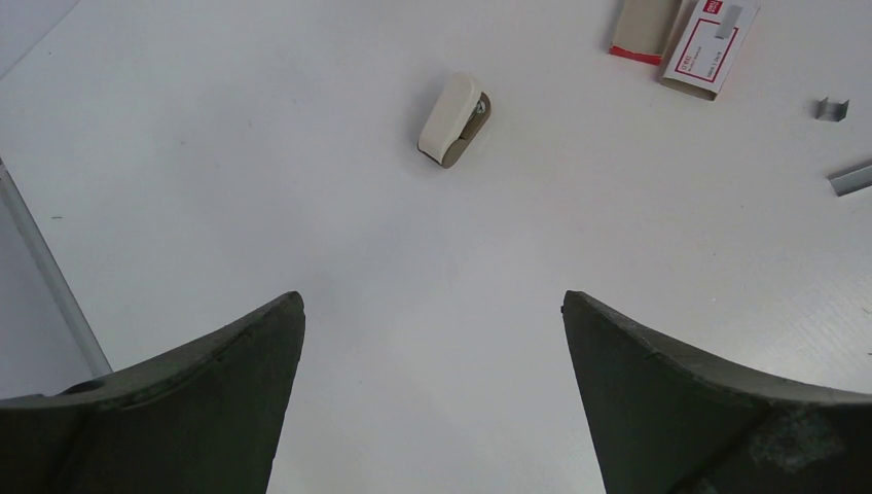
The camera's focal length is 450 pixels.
Length of the stapler? Give it in centimetres.
6.2

